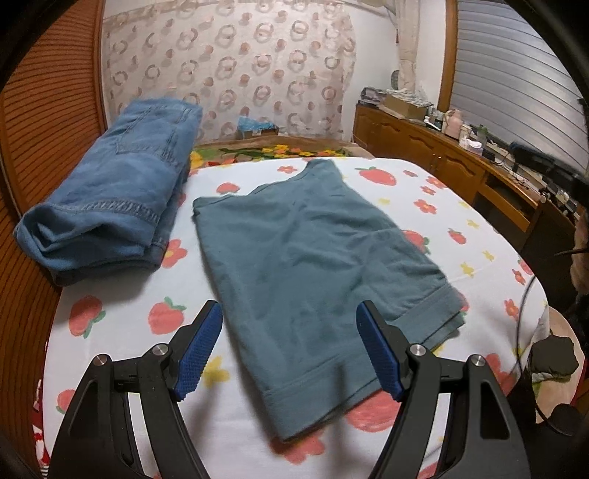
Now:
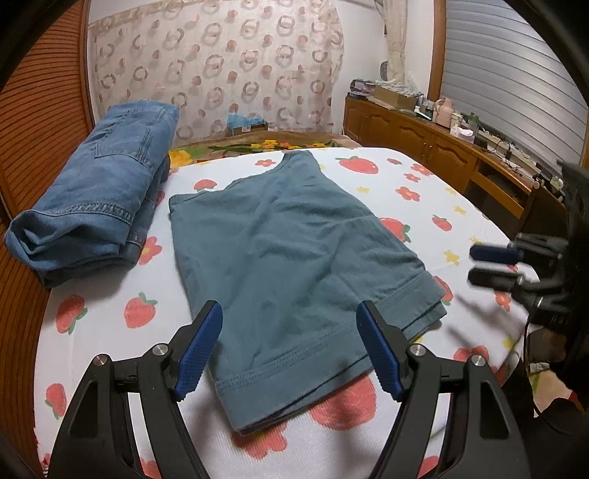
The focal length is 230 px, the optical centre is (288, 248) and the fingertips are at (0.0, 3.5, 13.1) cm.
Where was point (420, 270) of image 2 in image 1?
[443, 282]
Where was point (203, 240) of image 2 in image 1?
[233, 245]
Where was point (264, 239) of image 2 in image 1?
[297, 247]
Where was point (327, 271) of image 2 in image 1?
[359, 280]
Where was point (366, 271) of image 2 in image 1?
[394, 282]
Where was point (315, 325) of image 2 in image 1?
[351, 334]
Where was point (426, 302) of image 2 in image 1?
[448, 312]
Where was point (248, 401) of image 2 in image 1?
[298, 409]
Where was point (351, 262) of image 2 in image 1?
[380, 273]
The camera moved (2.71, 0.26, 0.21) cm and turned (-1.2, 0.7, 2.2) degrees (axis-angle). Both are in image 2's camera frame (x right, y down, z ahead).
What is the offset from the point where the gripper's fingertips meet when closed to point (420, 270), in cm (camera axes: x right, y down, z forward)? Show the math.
In image 1: (443, 282)
Lens distortion: too large to triangulate
Estimated depth ≈ 18.2 cm
Right of the camera ≈ 11.9 cm
Down from the camera ≈ 2.0 cm
Offset = (right, down, depth) − fingertips = (11.9, 2.0, 18.2) − (0.0, 3.5, 13.1) = (11.9, -1.5, 5.1) cm
Between the fingers? no
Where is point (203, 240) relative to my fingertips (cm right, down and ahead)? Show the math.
In image 1: (233, 245)
Lens distortion: too large to triangulate
Estimated depth ≈ 21.2 cm
Right of the camera ≈ -8.2 cm
Down from the camera ≈ -0.8 cm
Offset = (right, down, depth) − fingertips = (-8.2, -0.8, 21.2) − (0.0, 3.5, 13.1) = (-8.2, -4.3, 8.1) cm
Between the fingers? no
